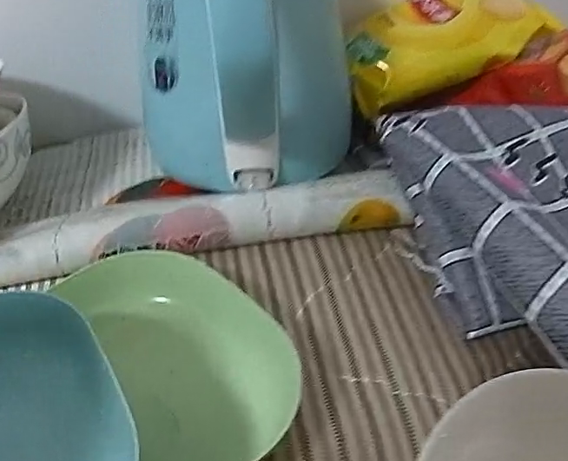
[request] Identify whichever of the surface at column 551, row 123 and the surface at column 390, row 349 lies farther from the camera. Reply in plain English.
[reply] The surface at column 551, row 123 is further away.
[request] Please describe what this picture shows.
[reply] The picture shows a striped surface holding several dishes, a light-coloured vessel with a handle, a patterned roll, folded cloth and colourful packaging.
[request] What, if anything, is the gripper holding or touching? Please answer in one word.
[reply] Nothing
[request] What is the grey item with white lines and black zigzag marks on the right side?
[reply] It is a folded piece of patterned fabric.
